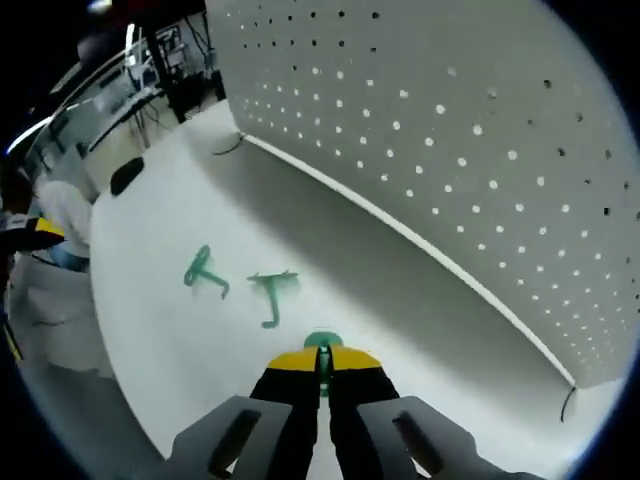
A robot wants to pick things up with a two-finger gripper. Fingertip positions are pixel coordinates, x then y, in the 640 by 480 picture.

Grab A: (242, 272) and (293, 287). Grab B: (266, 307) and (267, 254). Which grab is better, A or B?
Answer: B

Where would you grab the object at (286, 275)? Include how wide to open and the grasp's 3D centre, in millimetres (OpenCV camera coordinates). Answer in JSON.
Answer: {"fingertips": [[269, 262], [273, 296]], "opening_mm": 32, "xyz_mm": [-46, 28, 179]}

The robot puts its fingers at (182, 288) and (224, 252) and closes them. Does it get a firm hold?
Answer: No

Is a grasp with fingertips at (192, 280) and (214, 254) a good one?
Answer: No

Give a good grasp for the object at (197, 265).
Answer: [[188, 262], [218, 278]]

